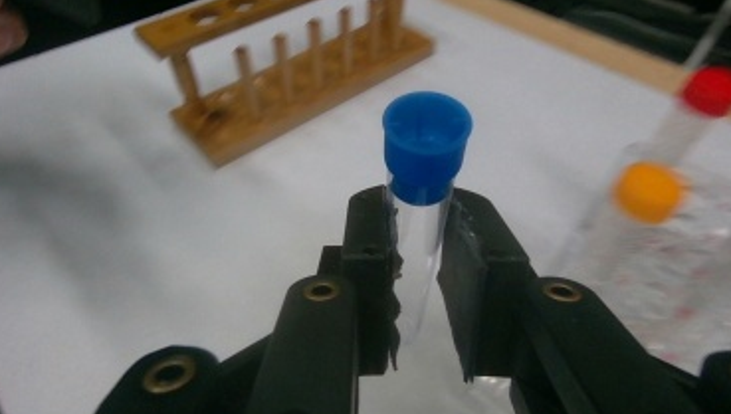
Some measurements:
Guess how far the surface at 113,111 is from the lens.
Approx. 36 cm

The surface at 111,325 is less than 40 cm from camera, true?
Yep

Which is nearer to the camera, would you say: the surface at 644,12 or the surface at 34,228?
The surface at 34,228

